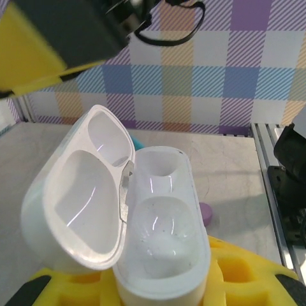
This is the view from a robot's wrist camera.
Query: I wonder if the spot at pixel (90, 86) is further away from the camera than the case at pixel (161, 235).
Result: yes
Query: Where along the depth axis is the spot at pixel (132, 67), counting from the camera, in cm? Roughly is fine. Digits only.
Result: 72
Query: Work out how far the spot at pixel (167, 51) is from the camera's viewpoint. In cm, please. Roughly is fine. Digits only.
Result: 67
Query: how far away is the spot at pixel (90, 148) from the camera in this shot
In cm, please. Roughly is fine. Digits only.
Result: 7
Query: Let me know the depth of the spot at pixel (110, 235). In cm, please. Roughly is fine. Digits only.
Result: 6
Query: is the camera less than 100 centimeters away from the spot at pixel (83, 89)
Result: yes
